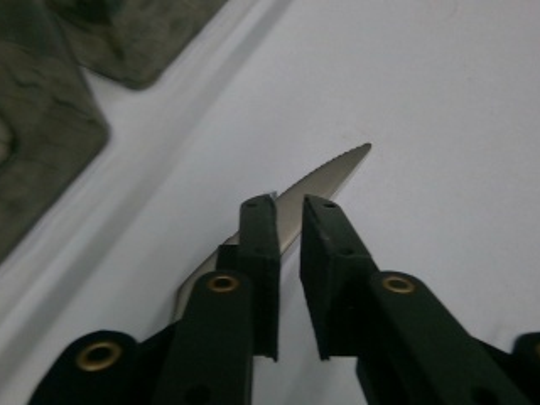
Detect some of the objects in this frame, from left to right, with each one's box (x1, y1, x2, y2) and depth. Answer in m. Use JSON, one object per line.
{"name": "transparent gray plastic container", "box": [46, 0, 226, 89], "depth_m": 0.150}
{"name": "serrated knife", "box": [174, 143, 371, 321], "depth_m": 0.149}

